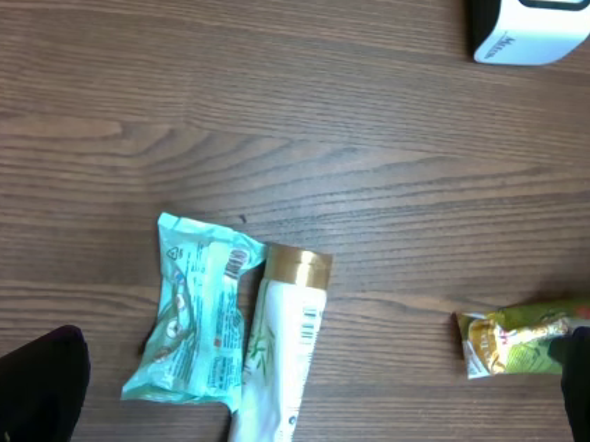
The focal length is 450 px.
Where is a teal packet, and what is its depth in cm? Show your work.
Position in the image: (187, 372)
Opposite edges: (179, 402), (216, 226)
Span in pixels = √((216 - 179)² + (402 - 226)²) = 180 px
Real span ≈ 12.2 cm
Depth = focal length · real span / span in pixels = 450 · 12.2 / 180 = 30.5 cm
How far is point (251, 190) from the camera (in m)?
0.358
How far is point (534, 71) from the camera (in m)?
0.421
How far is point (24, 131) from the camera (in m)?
0.329
